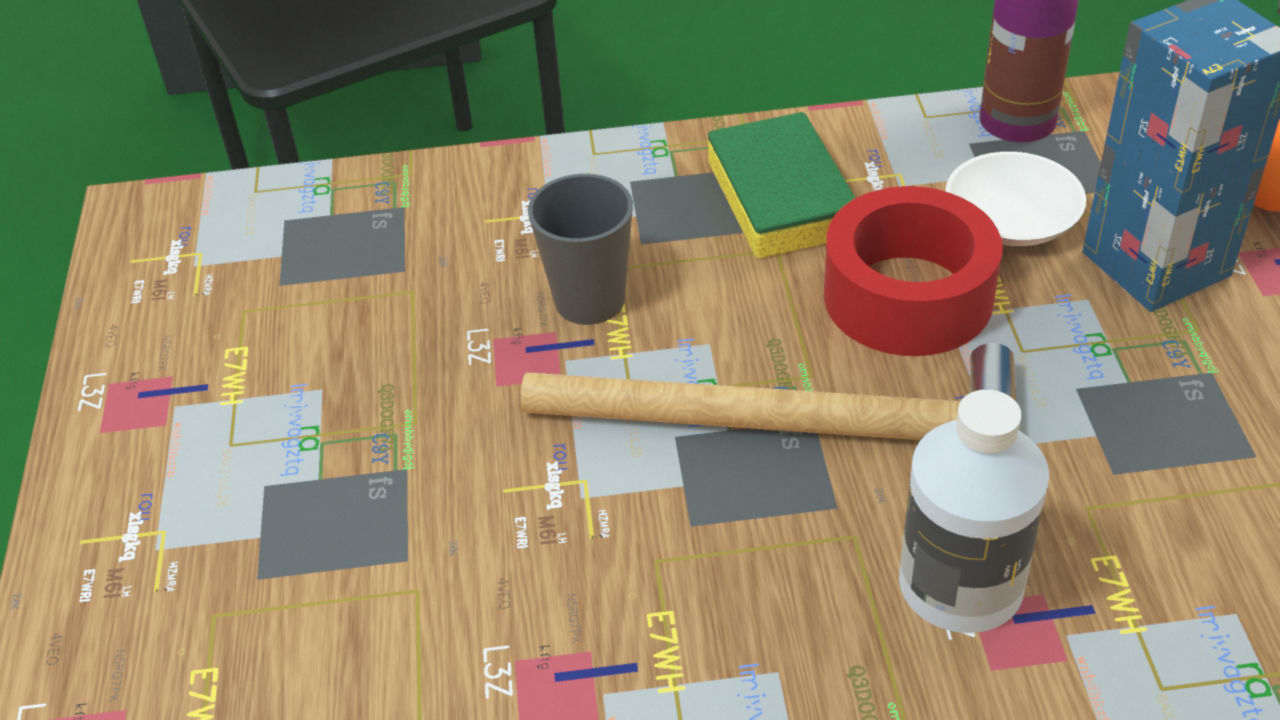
<question>What's the distance from my viewpoint to the spot at x=3, y=286?</question>
<answer>I'd say 235.9 centimeters.</answer>
<question>Estimate depth: the hammer near x=763, y=402.</question>
<answer>It's about 91.0 centimeters away.</answer>
<question>The bottle near x=972, y=516 closer than the box near x=1185, y=148?</question>
<answer>yes</answer>
<question>Can you tell how far the spot at x=1108, y=190 is from the camera?</question>
<answer>I'd estimate 97.2 centimeters.</answer>
<question>Give me the direct distance from the box near x=1185, y=148 to the bottle near x=972, y=516.</question>
<answer>Roughly 29.0 centimeters in a straight line.</answer>
<question>Taking the spot at x=1003, y=0 as the reference, how far behind it is the spot at x=753, y=104 in depth?</question>
<answer>I'd say 154.4 centimeters.</answer>
